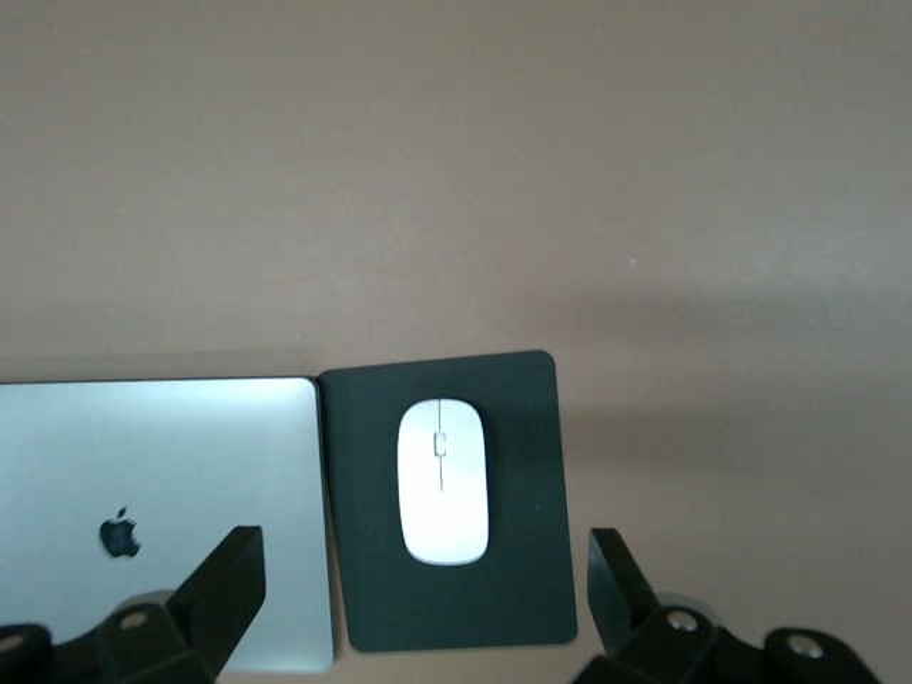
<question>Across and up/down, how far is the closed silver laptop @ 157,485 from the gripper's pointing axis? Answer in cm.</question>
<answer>20.2 centimeters to the left, 5.3 centimeters down</answer>
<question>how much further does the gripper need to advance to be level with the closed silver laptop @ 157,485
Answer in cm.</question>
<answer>~21.5 centimeters</answer>
